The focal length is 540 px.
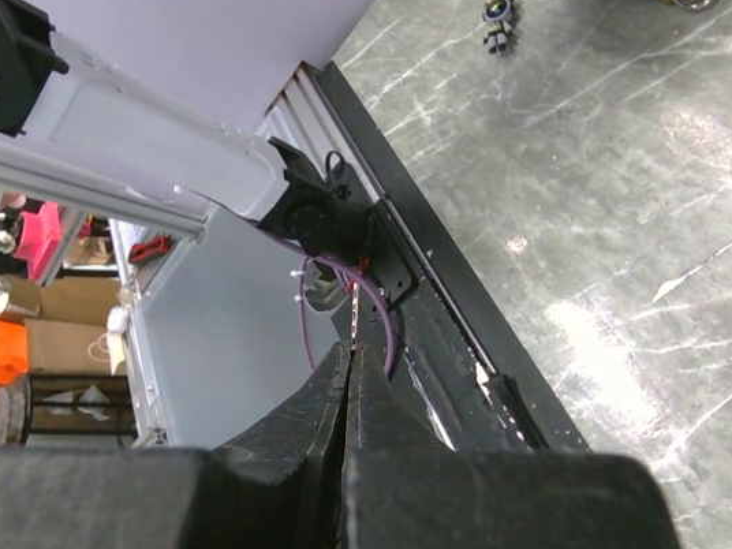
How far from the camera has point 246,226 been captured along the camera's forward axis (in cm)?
77.2

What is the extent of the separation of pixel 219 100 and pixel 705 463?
690 mm

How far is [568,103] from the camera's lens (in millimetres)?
464

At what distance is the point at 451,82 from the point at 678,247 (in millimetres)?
289

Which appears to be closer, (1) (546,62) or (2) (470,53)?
(1) (546,62)

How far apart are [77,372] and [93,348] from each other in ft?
0.450

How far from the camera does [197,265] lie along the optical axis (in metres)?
0.847

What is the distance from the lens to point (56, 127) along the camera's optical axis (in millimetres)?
352

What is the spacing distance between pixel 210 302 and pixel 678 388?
0.625 meters

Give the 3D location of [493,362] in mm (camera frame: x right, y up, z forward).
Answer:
(112, -77, 469)

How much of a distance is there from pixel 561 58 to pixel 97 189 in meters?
0.618

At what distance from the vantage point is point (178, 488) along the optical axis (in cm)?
3.2

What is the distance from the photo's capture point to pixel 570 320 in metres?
0.426

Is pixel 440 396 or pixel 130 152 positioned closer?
pixel 130 152

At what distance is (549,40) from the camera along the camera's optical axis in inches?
19.29

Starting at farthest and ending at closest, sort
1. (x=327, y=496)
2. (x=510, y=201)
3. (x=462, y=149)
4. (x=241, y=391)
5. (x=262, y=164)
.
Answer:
1. (x=241, y=391)
2. (x=462, y=149)
3. (x=510, y=201)
4. (x=262, y=164)
5. (x=327, y=496)

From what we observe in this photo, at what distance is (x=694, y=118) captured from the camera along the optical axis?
39.1cm

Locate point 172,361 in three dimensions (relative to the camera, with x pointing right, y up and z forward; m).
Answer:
(-0.304, -0.137, 0.845)

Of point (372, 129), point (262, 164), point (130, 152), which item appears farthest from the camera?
point (372, 129)

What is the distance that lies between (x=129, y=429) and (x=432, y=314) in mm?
2106

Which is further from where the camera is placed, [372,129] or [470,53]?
[372,129]

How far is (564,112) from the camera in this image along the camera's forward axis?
0.465 m

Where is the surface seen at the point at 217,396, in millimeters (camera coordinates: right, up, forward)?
(-205, -169, 739)
